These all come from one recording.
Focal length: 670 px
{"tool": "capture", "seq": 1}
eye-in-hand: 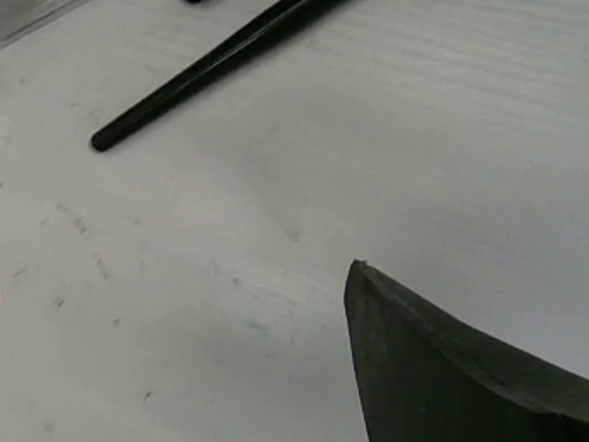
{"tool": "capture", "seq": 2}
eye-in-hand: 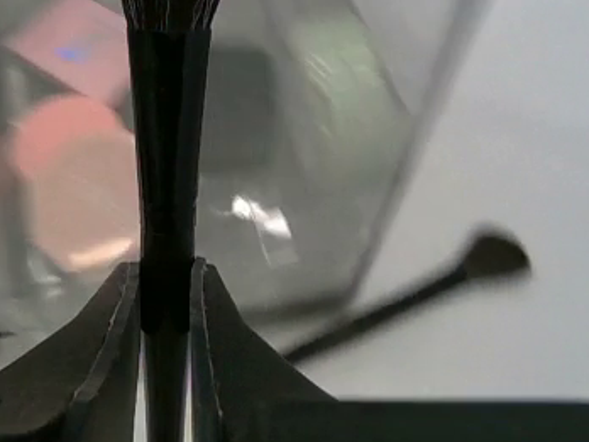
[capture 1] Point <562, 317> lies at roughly 22.5 cm from the camera.
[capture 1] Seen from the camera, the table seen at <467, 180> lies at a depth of 22.3 cm.
